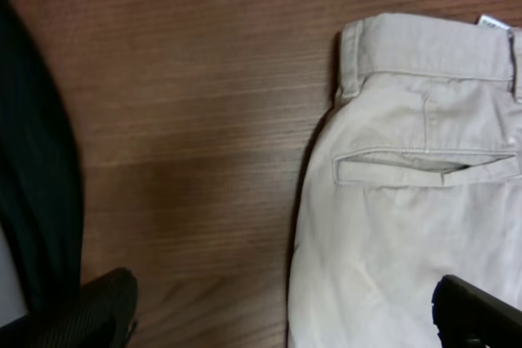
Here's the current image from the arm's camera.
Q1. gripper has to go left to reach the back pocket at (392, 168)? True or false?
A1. false

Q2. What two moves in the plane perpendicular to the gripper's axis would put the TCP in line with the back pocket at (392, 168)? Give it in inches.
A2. right by 3.2 inches, down by 1.1 inches

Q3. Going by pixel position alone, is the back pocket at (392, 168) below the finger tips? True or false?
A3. false

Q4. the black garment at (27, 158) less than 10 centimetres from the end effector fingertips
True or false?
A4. false

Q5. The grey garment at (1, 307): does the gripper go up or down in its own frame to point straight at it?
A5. down

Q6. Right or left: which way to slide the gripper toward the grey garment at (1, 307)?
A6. left

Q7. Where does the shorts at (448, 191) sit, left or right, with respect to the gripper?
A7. right

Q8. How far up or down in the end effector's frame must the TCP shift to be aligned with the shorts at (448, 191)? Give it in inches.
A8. down by 1.9 inches

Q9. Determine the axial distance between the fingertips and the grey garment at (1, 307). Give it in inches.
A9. 2.4 inches

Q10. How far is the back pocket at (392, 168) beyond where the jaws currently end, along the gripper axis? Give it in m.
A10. 0.147 metres

